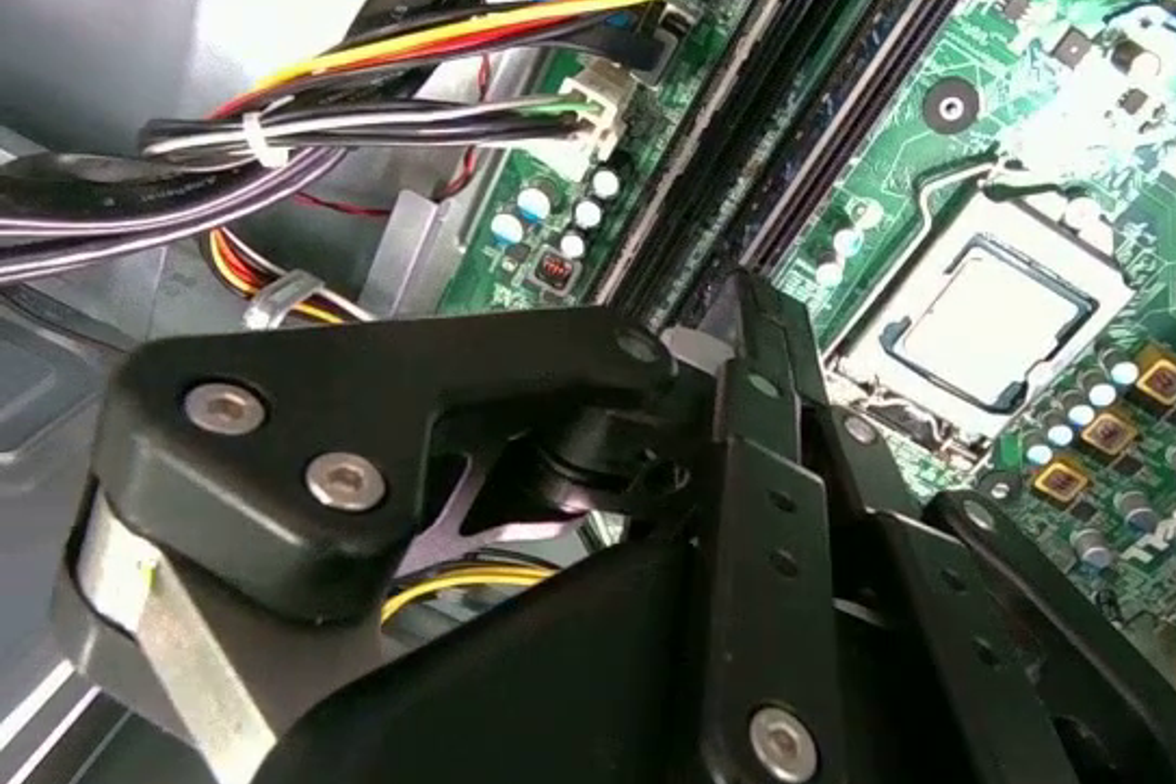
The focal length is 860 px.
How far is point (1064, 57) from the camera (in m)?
0.176
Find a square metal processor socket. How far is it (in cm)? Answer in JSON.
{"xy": [1003, 299], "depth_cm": 20.1}
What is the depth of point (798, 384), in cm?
13.7
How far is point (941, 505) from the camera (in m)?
0.125
